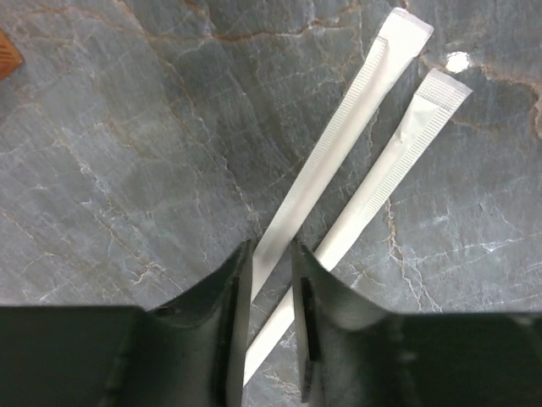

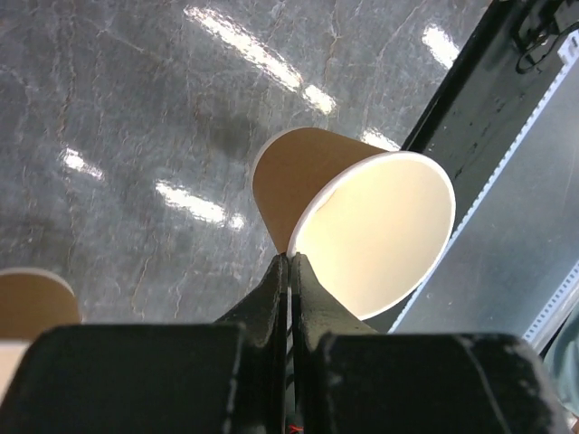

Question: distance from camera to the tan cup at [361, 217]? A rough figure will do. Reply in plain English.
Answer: 21 cm or so.

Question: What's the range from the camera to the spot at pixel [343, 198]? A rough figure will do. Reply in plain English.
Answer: It's about 21 cm away.

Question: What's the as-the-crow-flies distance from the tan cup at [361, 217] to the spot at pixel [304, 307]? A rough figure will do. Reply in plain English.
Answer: I get 13 cm.

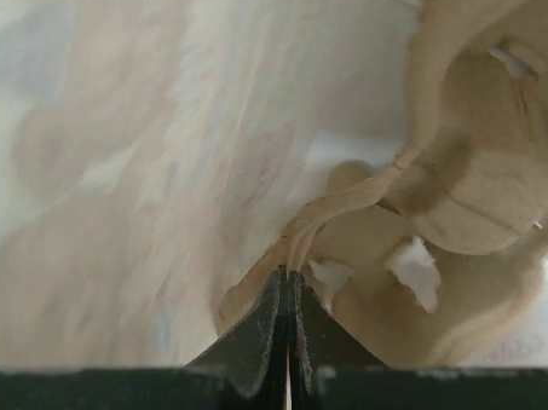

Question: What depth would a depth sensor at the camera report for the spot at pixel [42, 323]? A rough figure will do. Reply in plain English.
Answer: It's 24 cm away.

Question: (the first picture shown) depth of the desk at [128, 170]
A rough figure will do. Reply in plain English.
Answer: Approximately 14 cm.

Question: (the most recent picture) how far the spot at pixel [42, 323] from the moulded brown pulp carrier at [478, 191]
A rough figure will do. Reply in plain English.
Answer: approx 22 cm

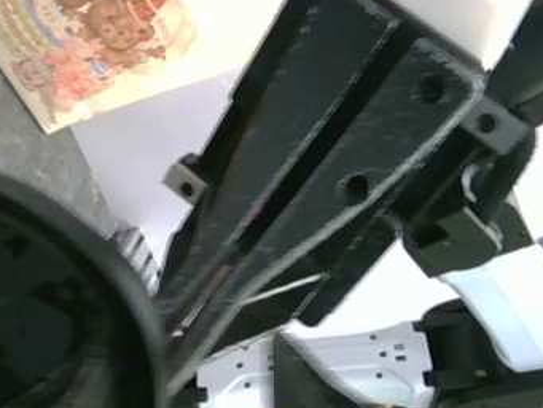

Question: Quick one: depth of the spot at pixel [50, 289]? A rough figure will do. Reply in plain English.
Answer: Approximately 14 cm.

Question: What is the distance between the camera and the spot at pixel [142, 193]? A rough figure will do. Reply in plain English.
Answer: About 81 cm from the camera.

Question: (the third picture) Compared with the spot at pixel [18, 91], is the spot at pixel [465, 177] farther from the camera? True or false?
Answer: false

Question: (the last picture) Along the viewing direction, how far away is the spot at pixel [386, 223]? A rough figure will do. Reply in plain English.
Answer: About 21 cm.

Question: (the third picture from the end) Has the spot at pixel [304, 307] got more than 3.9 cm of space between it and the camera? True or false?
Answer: true

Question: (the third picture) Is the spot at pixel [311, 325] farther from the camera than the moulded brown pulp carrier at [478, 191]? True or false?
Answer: false

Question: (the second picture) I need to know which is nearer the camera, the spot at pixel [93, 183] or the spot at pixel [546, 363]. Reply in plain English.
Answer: It looks like the spot at pixel [93, 183] is nearer.

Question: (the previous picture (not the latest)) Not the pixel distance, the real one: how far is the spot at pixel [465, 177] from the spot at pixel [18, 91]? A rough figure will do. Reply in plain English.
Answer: I get 20 cm.

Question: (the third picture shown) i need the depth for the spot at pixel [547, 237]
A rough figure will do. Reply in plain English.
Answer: 17 cm.

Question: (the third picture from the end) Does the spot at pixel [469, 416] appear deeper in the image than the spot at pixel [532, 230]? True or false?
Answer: false

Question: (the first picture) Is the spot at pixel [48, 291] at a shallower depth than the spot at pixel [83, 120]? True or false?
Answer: false

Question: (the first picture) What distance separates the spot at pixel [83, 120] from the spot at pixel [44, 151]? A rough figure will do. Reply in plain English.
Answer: Close to 3 cm.

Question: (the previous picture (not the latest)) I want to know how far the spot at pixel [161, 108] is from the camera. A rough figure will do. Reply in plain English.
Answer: It's about 21 cm away.

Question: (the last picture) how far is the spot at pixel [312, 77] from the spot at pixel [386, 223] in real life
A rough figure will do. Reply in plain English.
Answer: Just about 6 cm.

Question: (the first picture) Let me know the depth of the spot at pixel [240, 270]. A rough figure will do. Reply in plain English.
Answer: Depth: 10 cm.

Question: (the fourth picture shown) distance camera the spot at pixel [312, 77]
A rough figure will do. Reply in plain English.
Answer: The spot at pixel [312, 77] sits about 18 cm away.

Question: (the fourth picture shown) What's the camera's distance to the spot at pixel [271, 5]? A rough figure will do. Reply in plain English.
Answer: The camera is 61 cm from the spot at pixel [271, 5].

